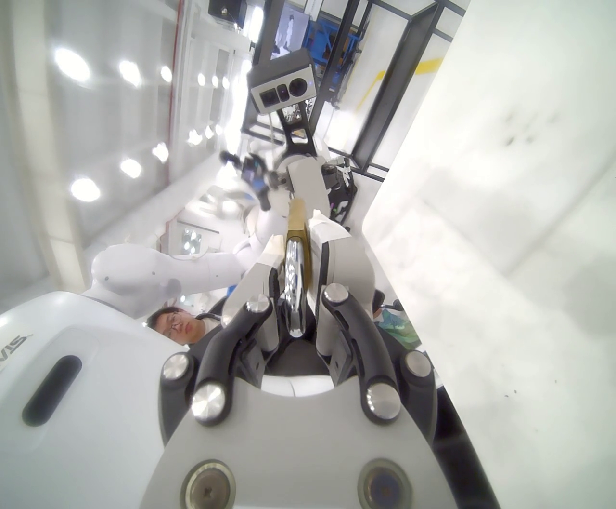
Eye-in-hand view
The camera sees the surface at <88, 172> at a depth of 3.32 m.
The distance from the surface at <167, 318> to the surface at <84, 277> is 3.80 m.
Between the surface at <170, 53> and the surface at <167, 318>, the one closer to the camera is the surface at <167, 318>.
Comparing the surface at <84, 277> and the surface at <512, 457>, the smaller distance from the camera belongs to the surface at <512, 457>.
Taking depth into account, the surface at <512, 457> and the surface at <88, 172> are 4.86 m apart.
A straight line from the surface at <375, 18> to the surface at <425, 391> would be 4.31 m long.
